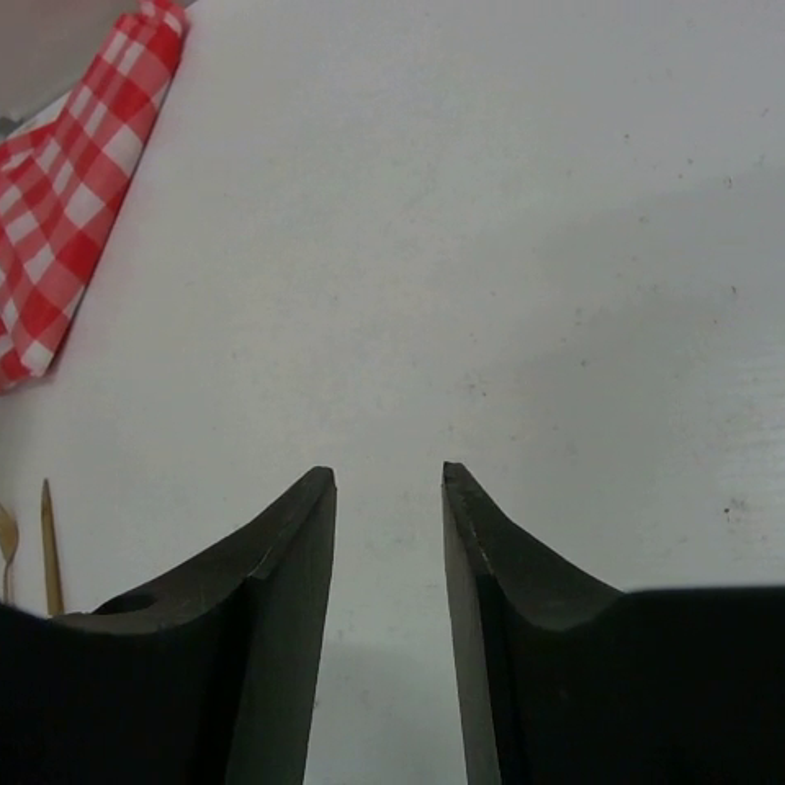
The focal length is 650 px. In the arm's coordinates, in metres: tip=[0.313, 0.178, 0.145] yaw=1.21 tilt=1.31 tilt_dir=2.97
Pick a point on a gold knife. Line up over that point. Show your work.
Gold knife: pixel (53, 576)
Going straight down, the gripper lands at: (584, 545)
Gap right in the picture ≈ -0.374 m
Gap up in the picture ≈ 0.013 m, after correcting for the viewing angle (in raw pixels, the point is below the landing spot)
Picture right, in the arm's axes = (cos(yaw), sin(yaw)) = (cos(1.21), sin(1.21)) = (0.353, 0.936)
Picture up, in the arm's axes = (-sin(yaw), cos(yaw)) = (-0.936, 0.353)
Move = gap right × picture right + gap up × picture up = -0.374 × (0.353, 0.936) + 0.013 × (-0.936, 0.353) = (-0.144, -0.345) m
Target = tip + move = (0.313, 0.178) + (-0.144, -0.345) = (0.169, -0.167) m
Distance to move = √((-0.144)² + (-0.345)²) = 0.374 m
Lined up before moving (within 0.02 m)? 0.374 ≥ 0.02, so no
